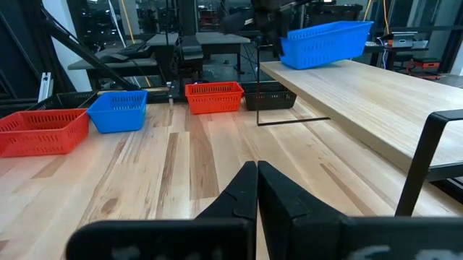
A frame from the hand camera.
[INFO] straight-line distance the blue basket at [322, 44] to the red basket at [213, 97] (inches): 12
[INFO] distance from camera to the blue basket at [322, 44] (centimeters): 42
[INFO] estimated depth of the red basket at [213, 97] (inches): 25
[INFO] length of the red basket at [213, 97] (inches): 6
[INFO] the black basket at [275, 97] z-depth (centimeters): 66
